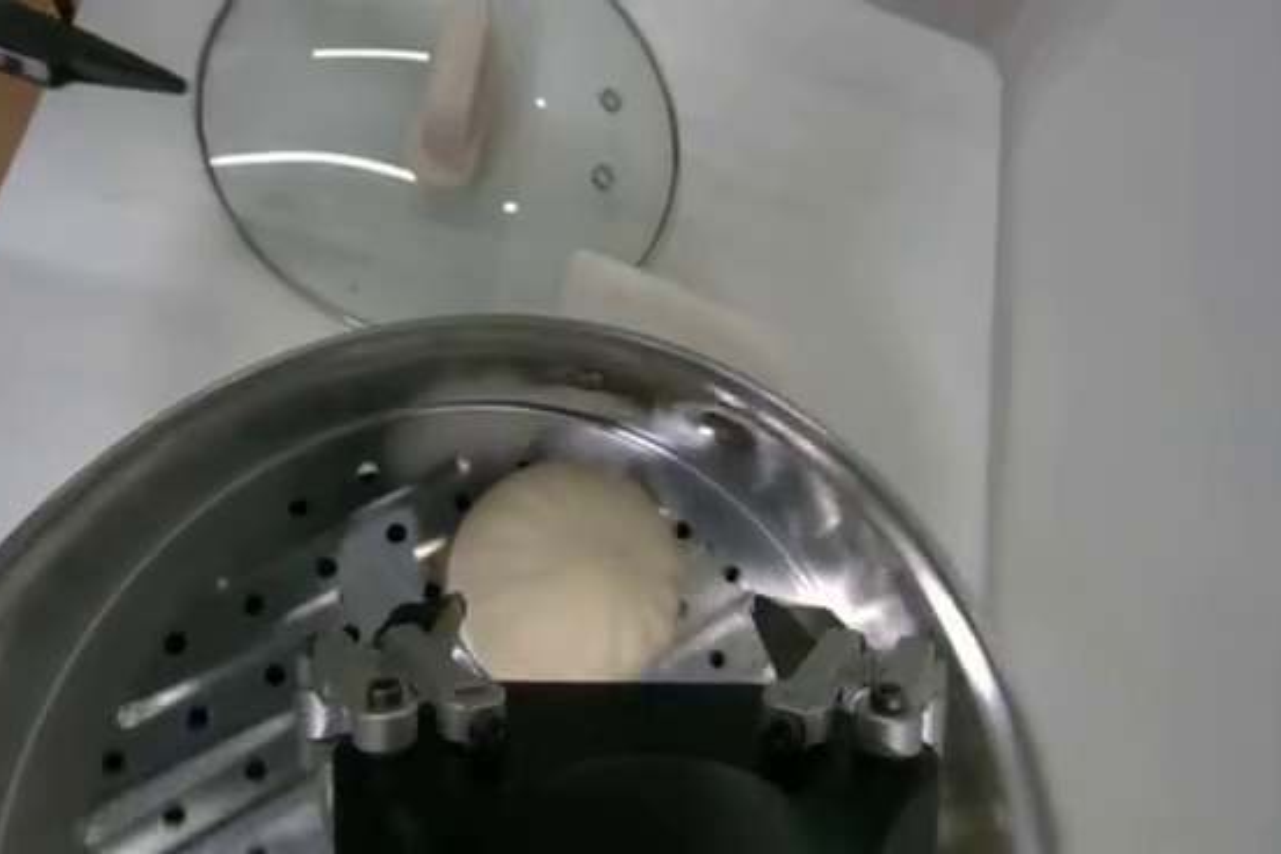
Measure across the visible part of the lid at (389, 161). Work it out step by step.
Real size: about 27.5 cm
Opposite edges: (207, 161), (676, 161)
Size in the image = 676 - 207 = 469 px
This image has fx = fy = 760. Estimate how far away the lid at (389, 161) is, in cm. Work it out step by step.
Depth = focal length * real size / size in the image = 760 * 27.5 / 469 = 44.6 cm
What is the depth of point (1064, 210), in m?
0.488
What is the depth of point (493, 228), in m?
0.446
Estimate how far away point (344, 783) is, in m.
0.134
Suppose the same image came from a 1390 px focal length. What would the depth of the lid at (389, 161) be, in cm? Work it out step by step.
Depth = focal length * real size / size in the image = 1390 * 27.5 / 469 = 81.5 cm
